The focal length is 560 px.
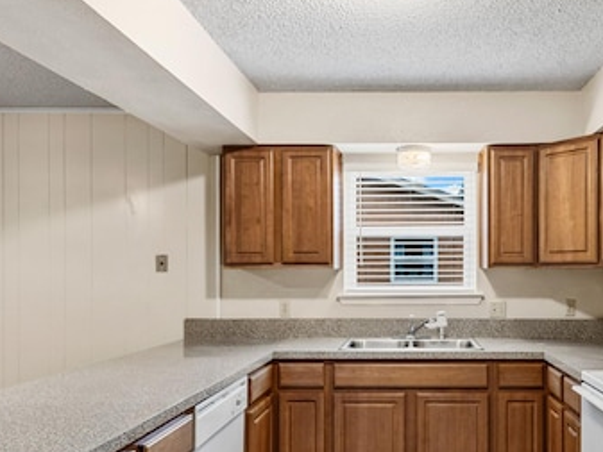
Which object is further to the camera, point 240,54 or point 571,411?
point 240,54

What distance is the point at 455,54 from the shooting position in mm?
2785

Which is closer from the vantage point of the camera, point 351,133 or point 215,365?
point 215,365

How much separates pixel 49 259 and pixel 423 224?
7.92 feet

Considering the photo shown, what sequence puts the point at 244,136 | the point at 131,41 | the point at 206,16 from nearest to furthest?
the point at 131,41 → the point at 206,16 → the point at 244,136

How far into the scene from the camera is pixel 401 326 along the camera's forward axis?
3.51m

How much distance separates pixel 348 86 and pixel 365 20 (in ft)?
2.92

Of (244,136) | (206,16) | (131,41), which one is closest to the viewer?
(131,41)

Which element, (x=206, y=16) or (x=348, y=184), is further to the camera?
(x=348, y=184)

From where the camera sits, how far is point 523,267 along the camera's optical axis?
3.27m

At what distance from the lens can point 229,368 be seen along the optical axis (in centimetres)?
257

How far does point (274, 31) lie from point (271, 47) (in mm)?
196

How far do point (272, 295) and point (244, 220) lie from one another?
1.83 ft

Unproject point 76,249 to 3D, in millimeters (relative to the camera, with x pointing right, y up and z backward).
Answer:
(-1392, -166, -3904)

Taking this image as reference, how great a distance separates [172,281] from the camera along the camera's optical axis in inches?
149

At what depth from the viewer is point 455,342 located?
3338 millimetres

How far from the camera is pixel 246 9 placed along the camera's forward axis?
2.48m

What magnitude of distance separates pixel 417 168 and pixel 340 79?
0.83m

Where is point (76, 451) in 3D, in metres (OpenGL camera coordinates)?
(-0.52, -0.54, -1.42)

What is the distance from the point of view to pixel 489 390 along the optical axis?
281 centimetres

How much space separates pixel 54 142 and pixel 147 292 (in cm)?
112

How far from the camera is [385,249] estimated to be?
147 inches

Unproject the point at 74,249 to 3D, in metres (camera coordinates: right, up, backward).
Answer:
(-1.40, -0.17, -3.91)
